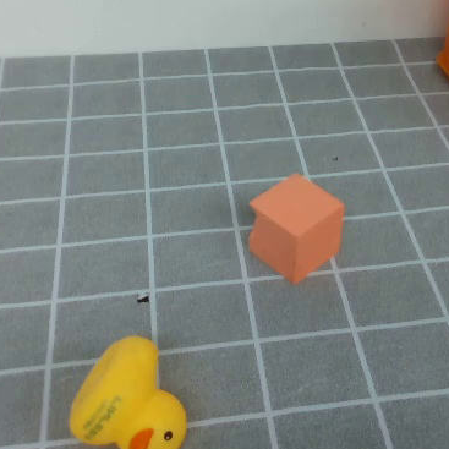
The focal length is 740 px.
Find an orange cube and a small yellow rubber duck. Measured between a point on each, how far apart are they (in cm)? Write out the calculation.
Orange cube: pixel (296, 234), depth ≈ 37.1 cm
Small yellow rubber duck: pixel (120, 406), depth ≈ 29.5 cm
Gap in the image plane ≈ 9.6 cm
Depth gap = 37.1 − 29.5 = 7.6 cm
Distance = √(gap in the image plane² + depth gap²) = √(9.6² + 7.6²) = 12.2 cm
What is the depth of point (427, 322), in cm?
37.8
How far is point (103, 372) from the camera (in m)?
0.307
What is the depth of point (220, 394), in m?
0.342
